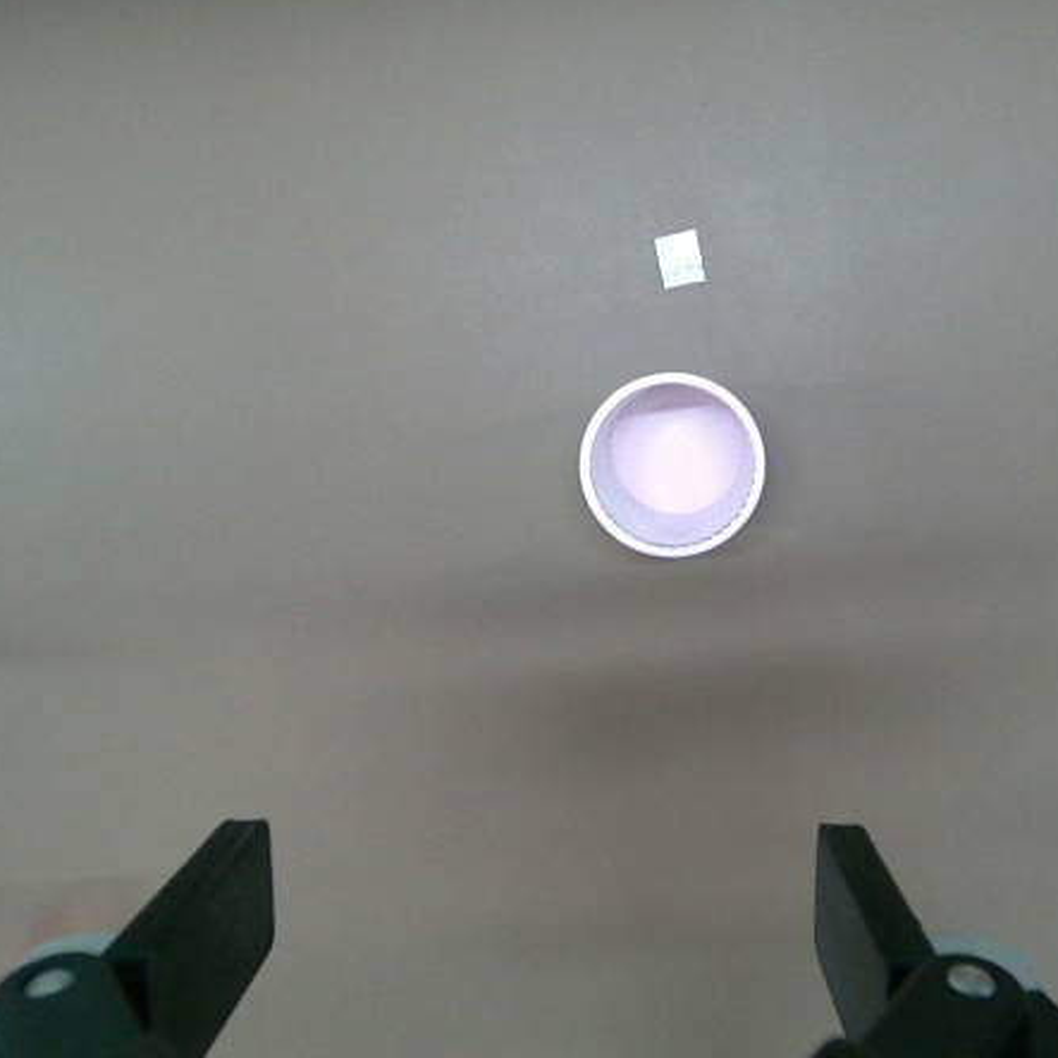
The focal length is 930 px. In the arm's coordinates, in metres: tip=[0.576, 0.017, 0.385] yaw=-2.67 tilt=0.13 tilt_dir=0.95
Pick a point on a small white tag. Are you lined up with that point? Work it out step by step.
Small white tag: pixel (681, 261)
Going straight down, the gripper lands at: (656, 518)
Error right in the image ≈ 0.014 m
Error up in the image ≈ 0.139 m
Image right, in the arm's axes = (cos(yaw), sin(yaw)) = (cos(-2.67), sin(-2.67)) = (-0.891, -0.454)
Image up, in the arm's axes = (-sin(yaw), cos(yaw)) = (0.454, -0.891)
Move = error right × image right + error up × image up = 0.014 × (-0.891, -0.454) + 0.139 × (0.454, -0.891) = (0.051, -0.130) m
New position = tip + move = (0.576, 0.017) + (0.051, -0.130) = (0.627, -0.113) m
Distance to move = √(0.051² + (-0.130)²) = 0.140 m
Lined up (within 0.02 m)? 0.140 ≥ 0.02, so no
